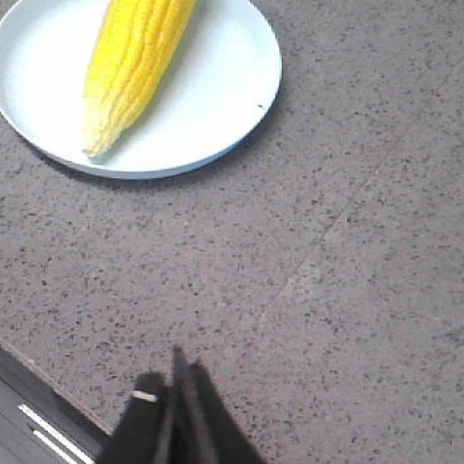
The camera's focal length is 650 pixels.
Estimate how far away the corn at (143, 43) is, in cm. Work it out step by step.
Real size ≈ 4.4 cm
Edges: (102, 28), (171, 54)
Size in pixels = √((171 - 102)² + (54 - 28)²) = 74 px
Distance = focal length × real size / size in pixels = 650 × 4.4 / 74 = 38.6 cm
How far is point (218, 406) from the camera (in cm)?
9.9
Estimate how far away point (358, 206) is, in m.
0.38
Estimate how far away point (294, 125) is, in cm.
41.1
